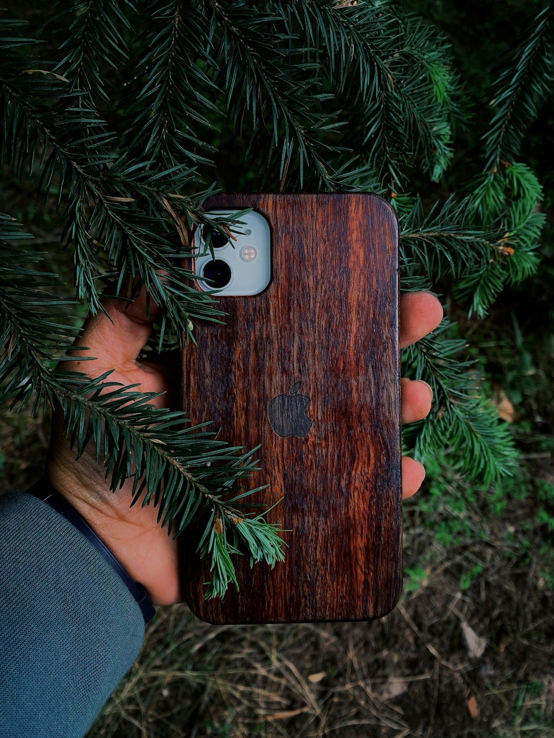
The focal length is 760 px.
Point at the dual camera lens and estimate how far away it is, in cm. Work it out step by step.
Location: (216, 265)
Edge pixels: (209, 226), (219, 288)
Size in the image = sqrt((219 - 209)^2 + (288 - 226)^2) = 63 px
Actual size ≈ 2.3 cm
Depth = focal length * actual size / size in the image = 760 * 2.3 / 63 = 27.7 cm
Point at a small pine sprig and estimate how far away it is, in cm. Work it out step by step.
Location: (456, 412)
Edge pixels: (424, 338), (487, 484)
Size in the image = sqrt((487 - 424)^2 + (484 - 338)^2) = 159 px
Actual size ≈ 6.3 cm
Depth = focal length * actual size / size in the image = 760 * 6.3 / 159 = 30.1 cm
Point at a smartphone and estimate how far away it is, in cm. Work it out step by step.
Location: (307, 400)
Edge pixels: (298, 196), (313, 622)
Size in the image = sqrt((313 - 298)^2 + (622 - 196)^2) = 426 px
Actual size ≈ 15.2 cm
Depth = focal length * actual size / size in the image = 760 * 15.2 / 426 = 27.1 cm
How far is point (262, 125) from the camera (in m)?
0.23
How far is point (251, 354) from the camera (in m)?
0.27
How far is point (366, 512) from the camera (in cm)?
27.3
